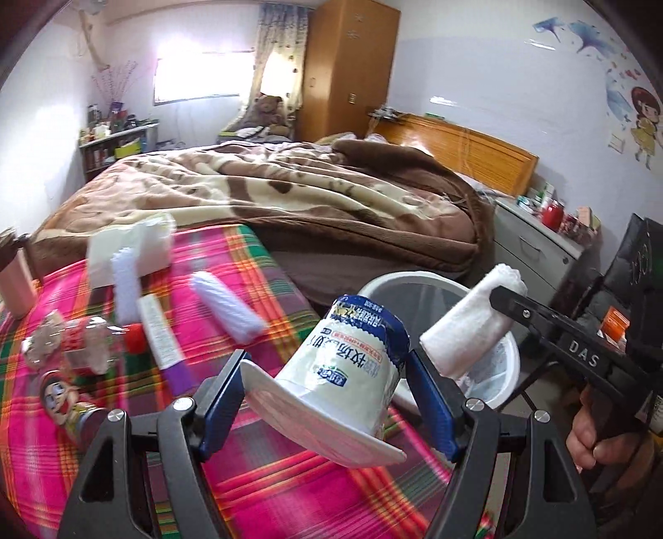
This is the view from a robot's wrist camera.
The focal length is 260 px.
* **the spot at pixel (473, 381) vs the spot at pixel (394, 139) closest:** spot at pixel (473, 381)
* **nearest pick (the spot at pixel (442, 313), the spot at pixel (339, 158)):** spot at pixel (442, 313)
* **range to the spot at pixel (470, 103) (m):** 1.089
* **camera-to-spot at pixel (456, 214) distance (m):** 0.797
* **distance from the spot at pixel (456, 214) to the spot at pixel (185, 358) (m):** 0.893
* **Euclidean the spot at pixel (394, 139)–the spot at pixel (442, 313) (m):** 1.713
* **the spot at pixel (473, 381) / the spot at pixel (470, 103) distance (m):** 1.620
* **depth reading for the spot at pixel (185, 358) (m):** 0.218
